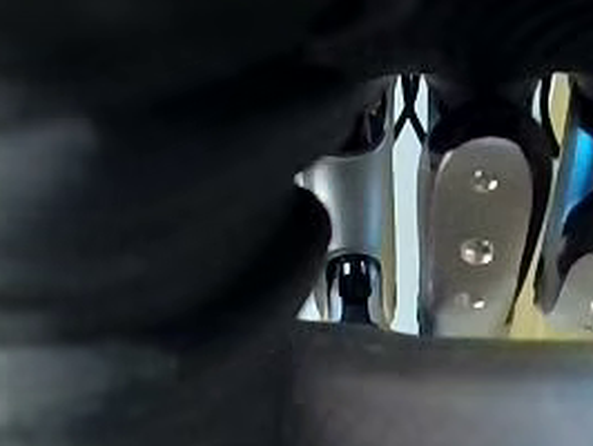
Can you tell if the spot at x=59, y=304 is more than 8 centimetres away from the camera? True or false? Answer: false
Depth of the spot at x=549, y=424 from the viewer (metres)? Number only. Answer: 0.106
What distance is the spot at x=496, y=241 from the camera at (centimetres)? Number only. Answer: 11.3
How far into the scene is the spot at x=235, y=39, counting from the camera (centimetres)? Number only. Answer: 5.2
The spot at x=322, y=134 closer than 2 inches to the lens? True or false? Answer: false
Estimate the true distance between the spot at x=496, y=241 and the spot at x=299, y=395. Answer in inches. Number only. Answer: 1.7
